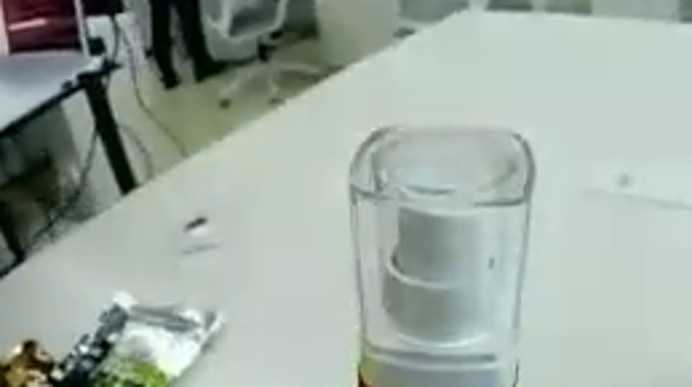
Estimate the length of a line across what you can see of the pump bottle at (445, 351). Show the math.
Physical span ≈ 2.8 cm
Opposite edges: (358, 344), (518, 358)
Span in pixels = √((518 − 358)² + (358 − 344)²) = 161 px
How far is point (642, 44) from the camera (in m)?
0.847
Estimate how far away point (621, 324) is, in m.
0.335
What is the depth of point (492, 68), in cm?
80.8
